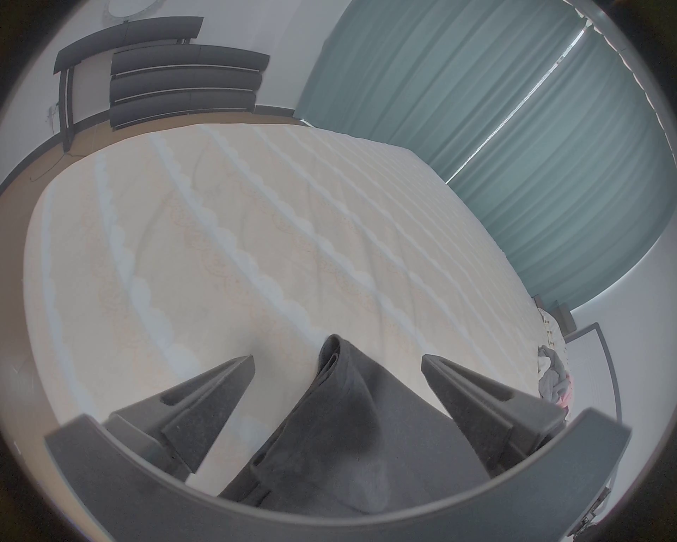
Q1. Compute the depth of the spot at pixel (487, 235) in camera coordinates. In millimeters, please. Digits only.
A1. 839

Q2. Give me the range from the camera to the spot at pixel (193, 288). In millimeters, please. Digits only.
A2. 107

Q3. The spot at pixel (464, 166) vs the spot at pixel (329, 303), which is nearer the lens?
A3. spot at pixel (329, 303)

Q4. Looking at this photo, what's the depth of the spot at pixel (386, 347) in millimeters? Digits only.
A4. 159

